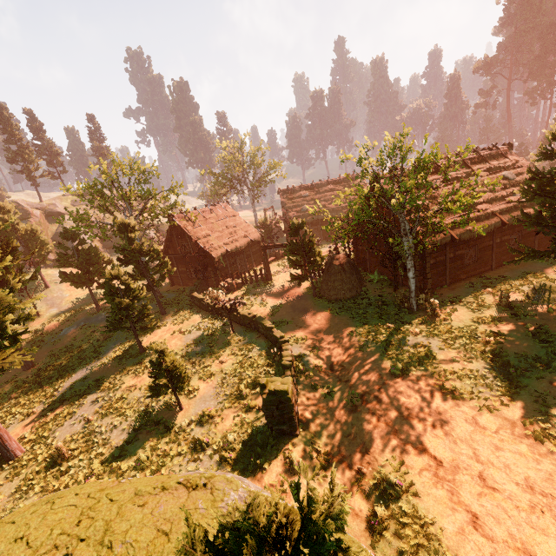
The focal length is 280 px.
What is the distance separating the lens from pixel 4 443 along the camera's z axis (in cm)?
1222

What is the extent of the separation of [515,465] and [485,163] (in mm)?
20935

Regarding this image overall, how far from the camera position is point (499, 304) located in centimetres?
1544

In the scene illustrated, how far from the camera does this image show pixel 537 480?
751 cm

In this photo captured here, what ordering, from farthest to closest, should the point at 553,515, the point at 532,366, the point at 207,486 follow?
the point at 532,366 → the point at 553,515 → the point at 207,486

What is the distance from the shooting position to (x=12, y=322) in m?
11.5

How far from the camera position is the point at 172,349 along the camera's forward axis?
1856 centimetres

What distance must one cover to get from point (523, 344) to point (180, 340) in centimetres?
1913

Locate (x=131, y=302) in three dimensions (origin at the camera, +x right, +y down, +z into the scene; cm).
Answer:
(-901, 152, 1711)

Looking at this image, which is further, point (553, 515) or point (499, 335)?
point (499, 335)

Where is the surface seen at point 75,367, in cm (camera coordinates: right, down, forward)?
(-1455, 639, 1994)

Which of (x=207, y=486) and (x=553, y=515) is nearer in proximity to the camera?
(x=207, y=486)

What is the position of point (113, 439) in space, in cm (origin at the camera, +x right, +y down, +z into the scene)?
(-741, 726, 1252)

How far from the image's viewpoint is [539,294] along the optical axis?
48.1ft

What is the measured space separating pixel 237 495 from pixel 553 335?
587 inches

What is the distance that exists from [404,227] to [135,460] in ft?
54.8

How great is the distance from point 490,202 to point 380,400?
54.3 ft

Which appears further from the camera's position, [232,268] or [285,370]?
[232,268]

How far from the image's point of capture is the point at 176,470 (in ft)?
33.3

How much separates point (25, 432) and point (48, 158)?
66421 mm

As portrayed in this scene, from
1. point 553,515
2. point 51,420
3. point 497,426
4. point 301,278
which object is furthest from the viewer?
point 301,278

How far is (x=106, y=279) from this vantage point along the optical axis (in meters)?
16.8

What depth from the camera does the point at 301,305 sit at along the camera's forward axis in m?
21.3
